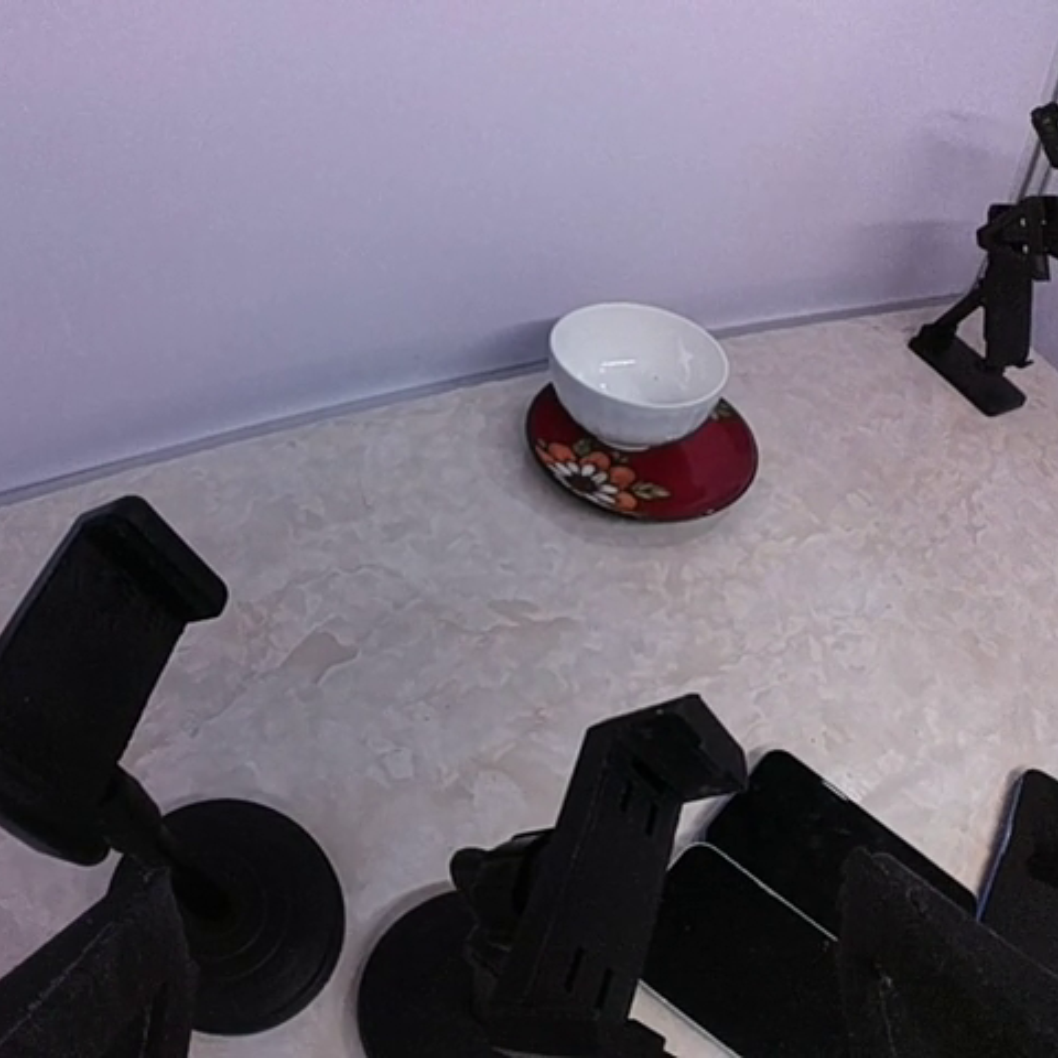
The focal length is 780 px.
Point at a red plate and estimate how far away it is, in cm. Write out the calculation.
Location: (684, 479)
Edges: (529, 448), (756, 465)
Size in pixels = √((756 - 529)² + (465 - 448)²) = 228 px
Physical size ≈ 15.3 cm
Depth = focal length · physical size / size in pixels = 780 · 15.3 / 228 = 52.3 cm
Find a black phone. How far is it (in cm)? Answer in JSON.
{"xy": [1041, 887], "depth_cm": 31.3}
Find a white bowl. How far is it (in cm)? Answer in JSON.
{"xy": [640, 373], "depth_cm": 53.5}
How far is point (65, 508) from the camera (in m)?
0.474
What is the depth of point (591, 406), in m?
0.472
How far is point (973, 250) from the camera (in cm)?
74.1
